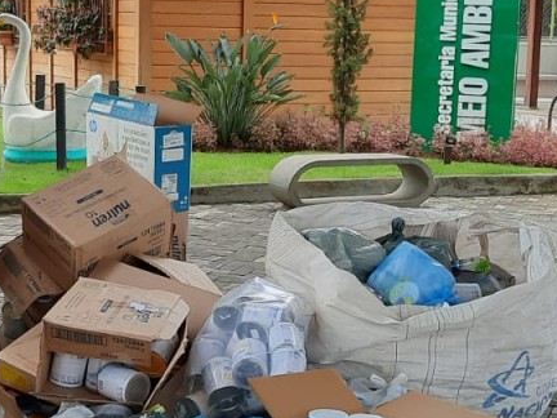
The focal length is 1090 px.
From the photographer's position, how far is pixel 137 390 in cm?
391

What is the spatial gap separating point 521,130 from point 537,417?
9.63 meters

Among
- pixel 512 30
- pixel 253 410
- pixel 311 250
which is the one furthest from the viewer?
pixel 512 30

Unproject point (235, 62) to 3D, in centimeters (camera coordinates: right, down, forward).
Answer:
(-53, -178, 1324)

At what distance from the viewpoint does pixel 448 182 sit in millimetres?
11523

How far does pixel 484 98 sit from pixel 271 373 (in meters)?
9.29

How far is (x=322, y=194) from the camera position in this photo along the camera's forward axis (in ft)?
35.4

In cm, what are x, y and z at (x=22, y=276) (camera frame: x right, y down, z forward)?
(-108, 29, 456)

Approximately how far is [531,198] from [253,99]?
11.9ft

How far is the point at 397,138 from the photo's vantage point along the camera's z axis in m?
13.9

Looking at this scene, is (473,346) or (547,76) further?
(547,76)

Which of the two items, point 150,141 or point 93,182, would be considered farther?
point 150,141

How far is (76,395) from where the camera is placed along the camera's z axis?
3983 mm

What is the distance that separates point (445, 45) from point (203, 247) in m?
5.47

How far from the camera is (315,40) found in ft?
53.8

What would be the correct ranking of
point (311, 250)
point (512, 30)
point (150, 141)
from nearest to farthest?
1. point (311, 250)
2. point (150, 141)
3. point (512, 30)

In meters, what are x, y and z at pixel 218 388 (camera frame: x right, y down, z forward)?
(-0.22, 0.65, 3.91)

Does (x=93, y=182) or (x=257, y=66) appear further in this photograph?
(x=257, y=66)

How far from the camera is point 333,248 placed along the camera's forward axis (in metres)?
4.88

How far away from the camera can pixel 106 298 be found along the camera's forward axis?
13.4 ft

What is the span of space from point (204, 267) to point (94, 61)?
10171 millimetres

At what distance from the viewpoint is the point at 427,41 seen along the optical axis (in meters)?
12.8

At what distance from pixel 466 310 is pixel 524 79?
84.1 feet
